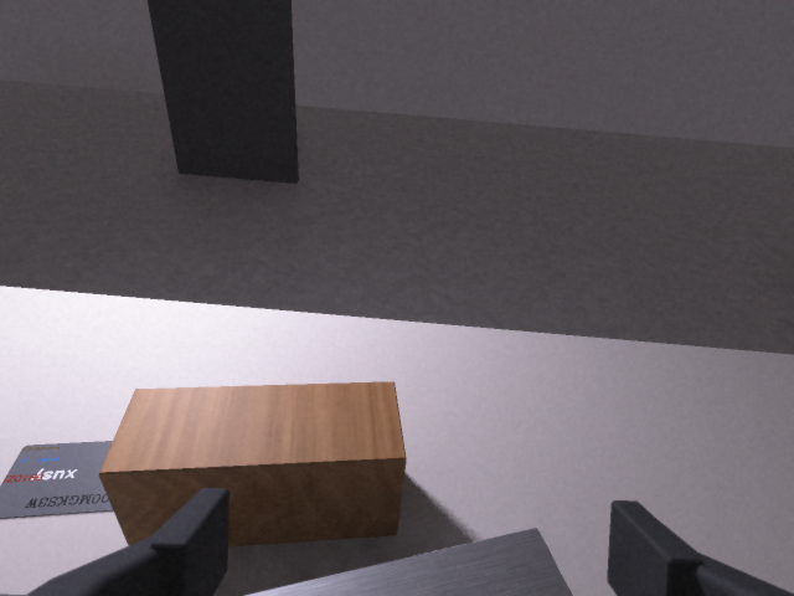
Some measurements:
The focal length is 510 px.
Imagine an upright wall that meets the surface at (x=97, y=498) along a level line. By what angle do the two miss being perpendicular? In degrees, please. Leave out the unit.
0

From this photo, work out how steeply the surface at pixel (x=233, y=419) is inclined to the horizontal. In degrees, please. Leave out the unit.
0

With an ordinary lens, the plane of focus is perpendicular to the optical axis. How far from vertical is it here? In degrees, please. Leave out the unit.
34

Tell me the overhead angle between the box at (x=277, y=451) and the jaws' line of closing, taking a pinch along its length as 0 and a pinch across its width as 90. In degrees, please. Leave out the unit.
7

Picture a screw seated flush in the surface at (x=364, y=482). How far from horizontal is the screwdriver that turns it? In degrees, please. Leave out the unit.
0

